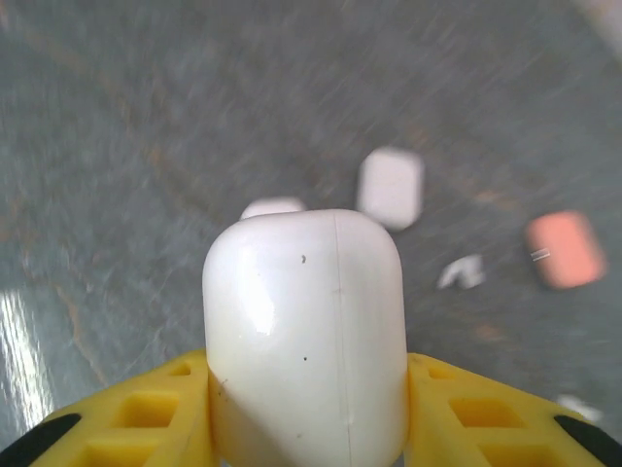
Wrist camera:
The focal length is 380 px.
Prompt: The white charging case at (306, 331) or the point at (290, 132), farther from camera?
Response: point at (290, 132)

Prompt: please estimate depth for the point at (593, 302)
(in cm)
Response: 30.6

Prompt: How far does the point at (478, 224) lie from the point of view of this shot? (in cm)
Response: 30.7

